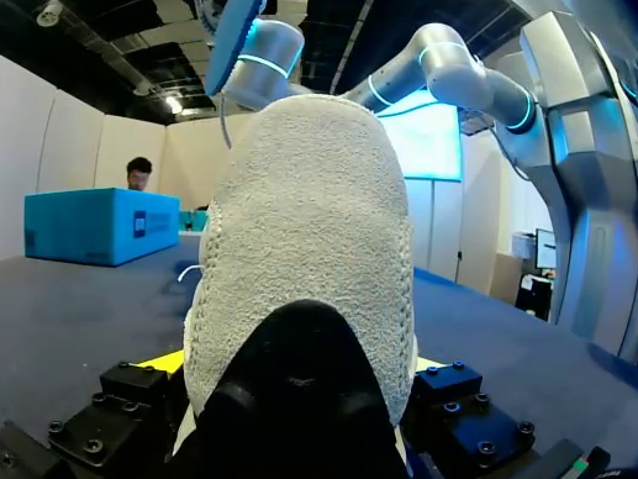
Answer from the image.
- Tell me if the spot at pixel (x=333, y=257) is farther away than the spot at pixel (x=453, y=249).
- No.
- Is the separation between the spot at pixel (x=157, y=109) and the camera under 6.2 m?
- Yes.
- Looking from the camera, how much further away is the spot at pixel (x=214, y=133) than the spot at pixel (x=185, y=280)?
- ~2.04 m.
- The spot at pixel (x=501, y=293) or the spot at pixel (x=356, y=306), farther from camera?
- The spot at pixel (x=501, y=293).
